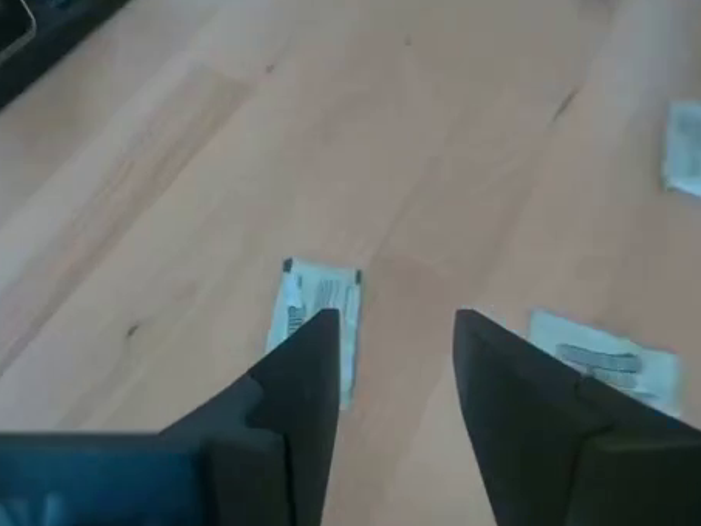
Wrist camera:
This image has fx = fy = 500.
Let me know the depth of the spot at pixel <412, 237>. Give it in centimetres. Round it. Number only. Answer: 22
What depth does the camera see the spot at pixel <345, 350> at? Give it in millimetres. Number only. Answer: 197
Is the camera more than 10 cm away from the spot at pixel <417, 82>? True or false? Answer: True.
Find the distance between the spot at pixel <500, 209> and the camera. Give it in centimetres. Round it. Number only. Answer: 23
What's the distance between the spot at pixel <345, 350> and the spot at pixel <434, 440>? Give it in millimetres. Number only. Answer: 47
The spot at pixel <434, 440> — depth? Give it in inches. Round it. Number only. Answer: 7
